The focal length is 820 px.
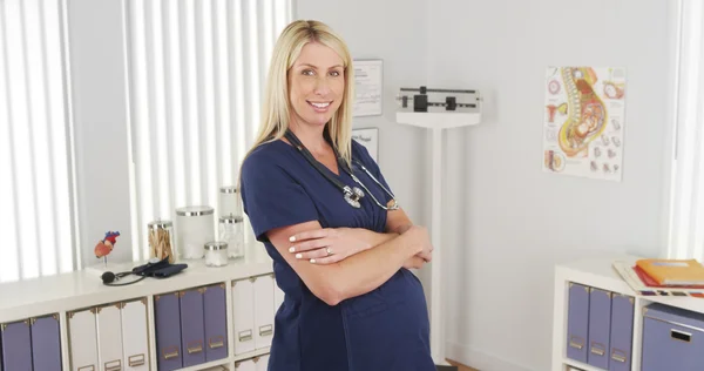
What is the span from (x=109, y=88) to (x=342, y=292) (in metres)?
1.75

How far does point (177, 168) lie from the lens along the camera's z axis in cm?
348

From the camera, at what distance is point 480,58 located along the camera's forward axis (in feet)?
13.5

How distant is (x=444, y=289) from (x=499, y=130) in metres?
0.87

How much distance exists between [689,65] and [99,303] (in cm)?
243

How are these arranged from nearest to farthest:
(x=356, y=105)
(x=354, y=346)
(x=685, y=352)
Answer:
(x=354, y=346) < (x=685, y=352) < (x=356, y=105)

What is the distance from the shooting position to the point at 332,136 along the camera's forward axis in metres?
2.10

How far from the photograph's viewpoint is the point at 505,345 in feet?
13.7

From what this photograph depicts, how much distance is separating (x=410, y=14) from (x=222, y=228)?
5.32ft

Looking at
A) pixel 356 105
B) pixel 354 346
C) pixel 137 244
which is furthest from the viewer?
pixel 356 105

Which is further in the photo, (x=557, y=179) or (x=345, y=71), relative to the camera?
(x=557, y=179)

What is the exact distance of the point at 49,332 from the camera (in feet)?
9.18

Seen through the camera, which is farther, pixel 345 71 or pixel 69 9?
pixel 69 9

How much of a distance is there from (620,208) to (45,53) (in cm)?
243

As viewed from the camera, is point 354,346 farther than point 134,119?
No

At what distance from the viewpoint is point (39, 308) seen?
9.06ft

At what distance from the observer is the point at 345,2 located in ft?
13.3

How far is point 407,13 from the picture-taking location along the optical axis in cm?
429

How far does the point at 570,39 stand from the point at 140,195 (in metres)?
2.01

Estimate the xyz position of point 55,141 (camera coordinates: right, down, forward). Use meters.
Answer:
(-1.13, -0.17, 3.13)

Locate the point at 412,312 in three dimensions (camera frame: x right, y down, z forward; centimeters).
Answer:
(15, 31, 199)

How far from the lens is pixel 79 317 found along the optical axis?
2.86 m

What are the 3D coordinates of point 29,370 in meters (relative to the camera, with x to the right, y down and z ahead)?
(-1.09, 0.63, 2.79)
